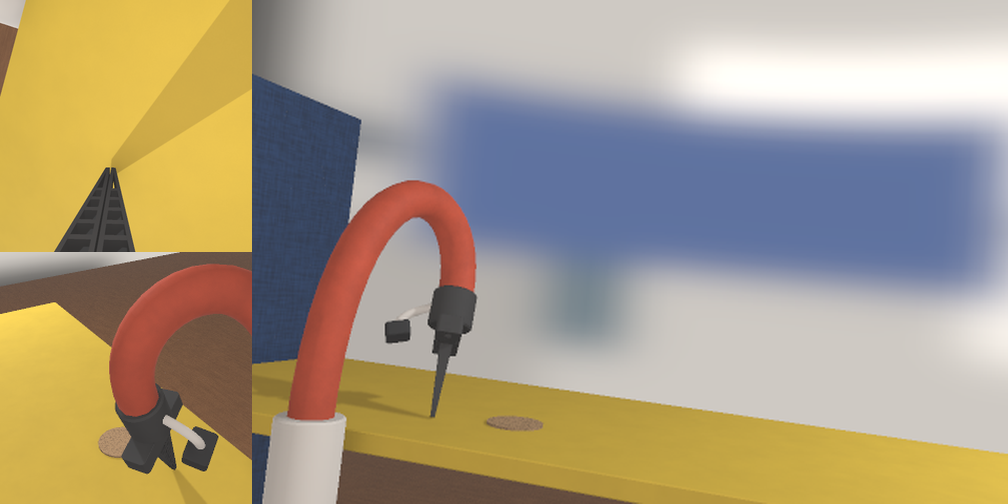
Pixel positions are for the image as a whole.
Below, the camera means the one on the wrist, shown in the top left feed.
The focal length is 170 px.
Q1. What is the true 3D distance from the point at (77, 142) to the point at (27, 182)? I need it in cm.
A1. About 8.4 cm, straight-line.

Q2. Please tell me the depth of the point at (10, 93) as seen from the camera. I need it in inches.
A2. Close to 6.5 in.

